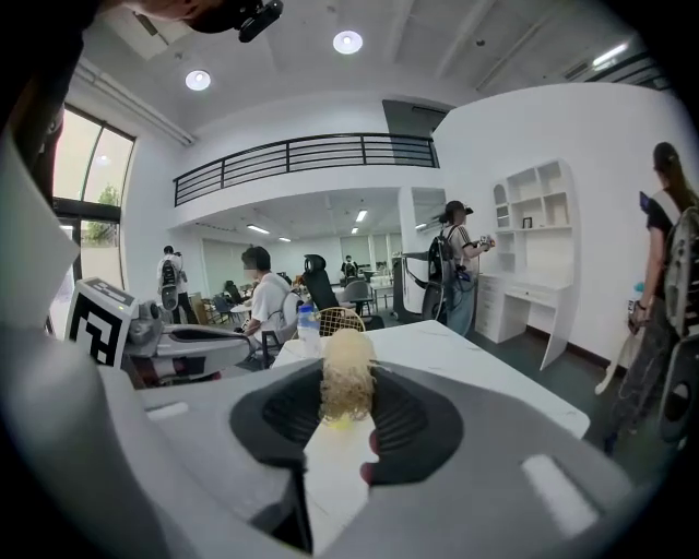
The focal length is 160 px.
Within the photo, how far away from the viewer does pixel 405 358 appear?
1.591 feet

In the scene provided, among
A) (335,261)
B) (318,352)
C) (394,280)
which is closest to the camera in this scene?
(318,352)

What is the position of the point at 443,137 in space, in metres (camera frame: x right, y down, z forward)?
(1.787, -2.730, 2.334)

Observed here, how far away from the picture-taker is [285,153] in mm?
2687

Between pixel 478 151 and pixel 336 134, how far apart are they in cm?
258.1

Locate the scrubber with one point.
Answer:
[347, 385]

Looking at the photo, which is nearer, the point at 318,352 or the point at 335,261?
the point at 318,352

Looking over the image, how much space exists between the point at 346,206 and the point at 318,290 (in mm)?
3529

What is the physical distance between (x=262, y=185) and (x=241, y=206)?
1.929 ft

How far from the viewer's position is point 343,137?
2720 millimetres

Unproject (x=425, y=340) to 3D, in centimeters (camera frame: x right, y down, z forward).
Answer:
(28.4, 23.4, 57.8)

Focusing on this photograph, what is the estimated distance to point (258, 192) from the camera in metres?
2.60

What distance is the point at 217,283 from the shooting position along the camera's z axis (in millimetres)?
4241

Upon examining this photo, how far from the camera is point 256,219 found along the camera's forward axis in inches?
162.20

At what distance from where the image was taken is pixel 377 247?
6.23 m

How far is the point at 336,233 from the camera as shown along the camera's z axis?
577.0 cm

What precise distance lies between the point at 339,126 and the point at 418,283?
3.58 meters

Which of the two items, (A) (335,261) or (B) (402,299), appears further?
(A) (335,261)
